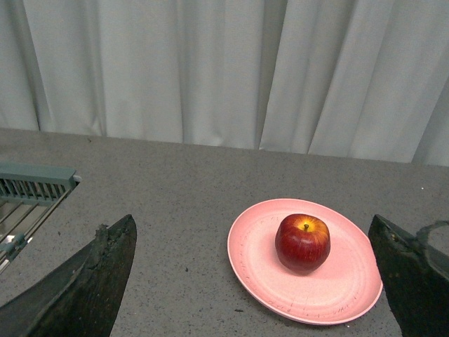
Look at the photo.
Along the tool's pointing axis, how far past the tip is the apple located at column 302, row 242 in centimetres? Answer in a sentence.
The forward offset of the apple located at column 302, row 242 from the gripper's fingertips along the gripper's axis is 19.5 centimetres.
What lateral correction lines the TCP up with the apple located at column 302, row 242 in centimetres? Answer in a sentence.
I need to move sideways to line up with the apple located at column 302, row 242, and the move is 9.3 centimetres right.
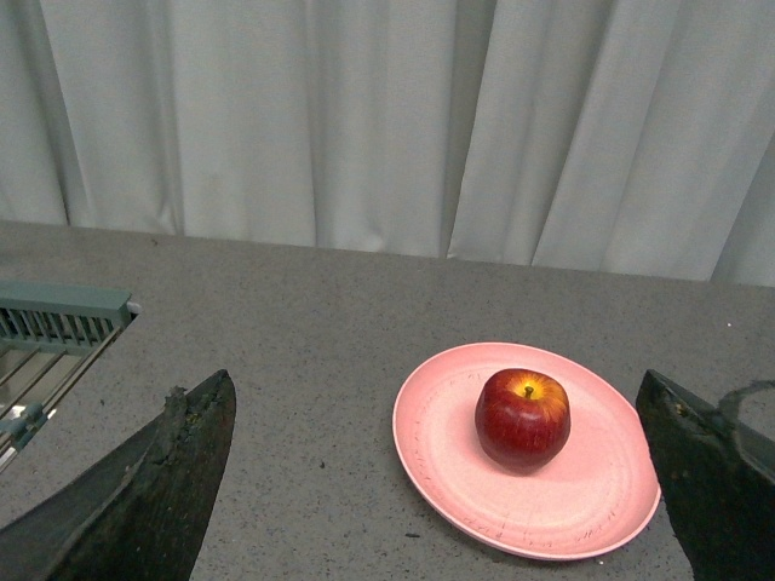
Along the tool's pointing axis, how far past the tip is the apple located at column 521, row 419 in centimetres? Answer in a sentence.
The forward offset of the apple located at column 521, row 419 from the gripper's fingertips along the gripper's axis is 19.4 centimetres.
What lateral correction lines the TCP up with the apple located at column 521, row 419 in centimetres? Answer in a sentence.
I need to move sideways to line up with the apple located at column 521, row 419, and the move is 9.3 centimetres right.
